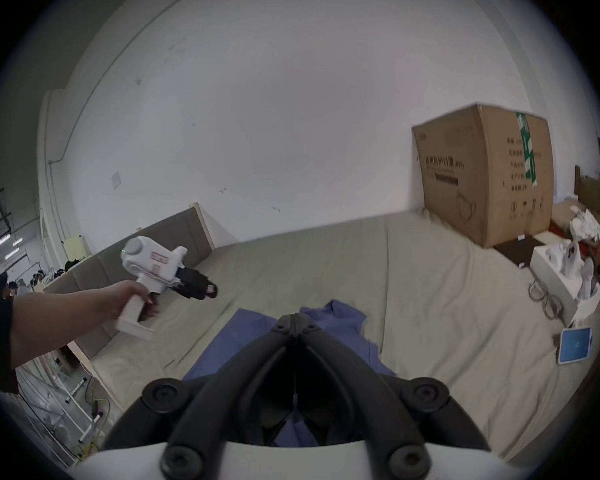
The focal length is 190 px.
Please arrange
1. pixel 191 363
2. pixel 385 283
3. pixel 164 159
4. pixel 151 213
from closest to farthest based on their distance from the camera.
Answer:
pixel 191 363 < pixel 385 283 < pixel 164 159 < pixel 151 213

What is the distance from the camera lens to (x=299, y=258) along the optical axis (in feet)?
2.642

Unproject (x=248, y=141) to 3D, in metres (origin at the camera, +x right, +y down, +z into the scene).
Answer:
(-0.314, -0.616, 1.040)

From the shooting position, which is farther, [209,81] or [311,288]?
[209,81]

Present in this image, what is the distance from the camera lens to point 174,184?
4.069ft

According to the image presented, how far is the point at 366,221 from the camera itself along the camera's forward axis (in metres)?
1.019

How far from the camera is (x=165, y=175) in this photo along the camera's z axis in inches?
48.25

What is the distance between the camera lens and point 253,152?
3.496 ft

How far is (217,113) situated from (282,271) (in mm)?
1104

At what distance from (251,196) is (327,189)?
1.597ft

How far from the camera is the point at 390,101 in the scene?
2.644ft

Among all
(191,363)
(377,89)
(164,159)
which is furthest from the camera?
(164,159)

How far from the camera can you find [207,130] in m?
1.042

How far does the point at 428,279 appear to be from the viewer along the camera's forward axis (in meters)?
0.449

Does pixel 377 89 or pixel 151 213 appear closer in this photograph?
pixel 377 89

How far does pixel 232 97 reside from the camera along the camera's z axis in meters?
0.935

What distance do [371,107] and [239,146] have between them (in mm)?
832

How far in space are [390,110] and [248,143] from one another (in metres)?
0.879

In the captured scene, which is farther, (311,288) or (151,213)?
(151,213)

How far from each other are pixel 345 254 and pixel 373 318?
35.1cm

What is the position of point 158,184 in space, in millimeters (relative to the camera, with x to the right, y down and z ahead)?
(-1204, -475, 1266)

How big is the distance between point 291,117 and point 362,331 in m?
1.094

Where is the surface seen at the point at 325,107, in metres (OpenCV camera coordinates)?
(0.151, -0.750, 0.894)
